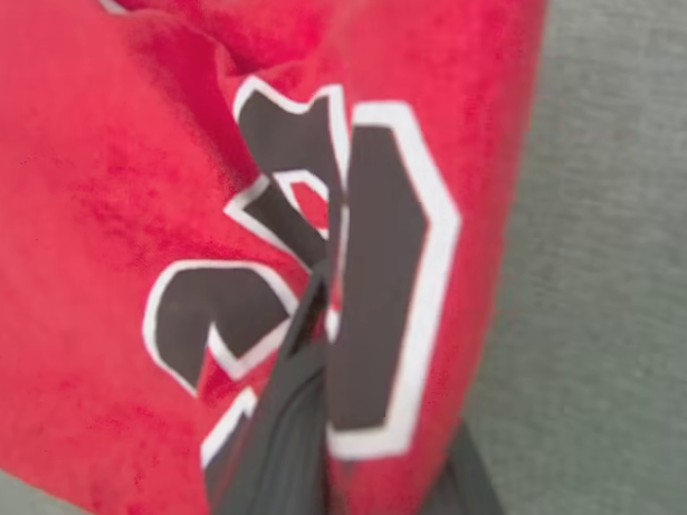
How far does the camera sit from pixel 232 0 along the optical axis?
0.15 meters

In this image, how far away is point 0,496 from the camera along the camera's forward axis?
21.2cm

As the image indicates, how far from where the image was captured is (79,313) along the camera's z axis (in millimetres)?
152

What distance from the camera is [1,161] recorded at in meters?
0.16

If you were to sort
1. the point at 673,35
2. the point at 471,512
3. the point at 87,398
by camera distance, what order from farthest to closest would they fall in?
1. the point at 87,398
2. the point at 673,35
3. the point at 471,512

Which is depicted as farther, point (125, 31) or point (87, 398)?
point (87, 398)

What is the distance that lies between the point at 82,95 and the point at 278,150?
0.07m

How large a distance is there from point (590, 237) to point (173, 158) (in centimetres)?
10.3

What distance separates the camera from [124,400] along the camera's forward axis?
0.501 ft

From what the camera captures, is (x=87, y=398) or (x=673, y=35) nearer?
(x=673, y=35)

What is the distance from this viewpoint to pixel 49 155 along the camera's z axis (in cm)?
15.5

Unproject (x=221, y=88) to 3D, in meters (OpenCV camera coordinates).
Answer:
(-0.031, -0.044, 0.138)

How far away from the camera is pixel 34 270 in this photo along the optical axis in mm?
156

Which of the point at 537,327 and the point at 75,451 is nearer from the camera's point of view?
the point at 537,327

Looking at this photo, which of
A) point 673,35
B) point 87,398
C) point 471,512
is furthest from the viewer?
point 87,398

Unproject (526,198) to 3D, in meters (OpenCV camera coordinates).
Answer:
(0.045, -0.015, 0.133)

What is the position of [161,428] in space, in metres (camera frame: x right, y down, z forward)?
(-0.049, 0.046, 0.147)

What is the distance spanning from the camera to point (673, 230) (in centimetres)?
12.3

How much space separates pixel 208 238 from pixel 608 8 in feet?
0.36

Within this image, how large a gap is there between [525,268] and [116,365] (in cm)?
11.2

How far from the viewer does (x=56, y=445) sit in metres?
0.16

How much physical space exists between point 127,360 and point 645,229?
0.14m
